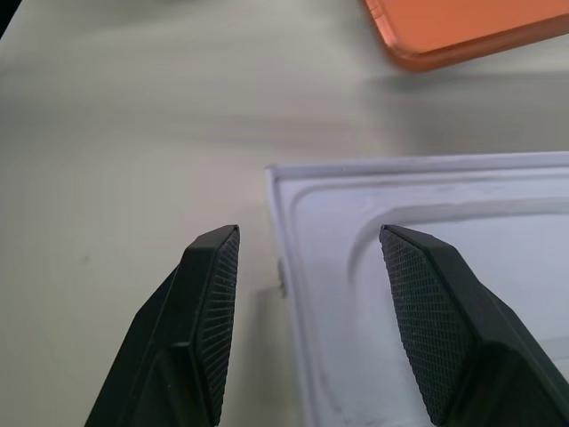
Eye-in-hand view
Query: Report the point-to-point distance between the surface at (228, 308) and the surface at (449, 189).
a) 0.081 meters
b) 0.165 meters
c) 0.057 meters
d) 0.115 meters
Result: d)
Query: How far away from the viewer does the surface at (198, 405) sit?
a) 0.023 meters
b) 0.038 meters
c) 0.064 meters
d) 0.014 meters
Result: c)
Query: I'm wondering how far the surface at (198, 405) is from the surface at (438, 252).
a) 0.057 meters
b) 0.030 meters
Result: a)
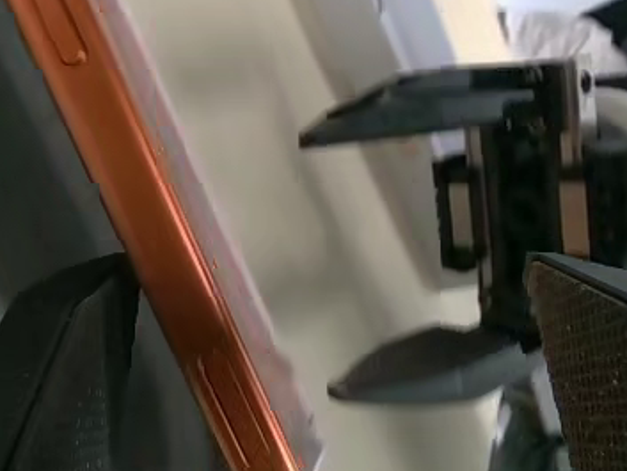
Query: Report the point-to-point distance between the surface at (135, 240) and the surface at (484, 354).
a) 0.122 meters
b) 0.033 meters
c) 0.051 meters
d) 0.079 meters
Result: a)
Query: How far away from the viewer does the surface at (379, 207) sit?
a) 0.121 meters
b) 0.196 meters
c) 0.075 meters
d) 0.318 meters
Result: d)
Query: I'm wondering how far the surface at (379, 207) is from the surface at (277, 112).
a) 0.082 meters
b) 0.055 meters
c) 0.121 meters
d) 0.180 meters
Result: a)
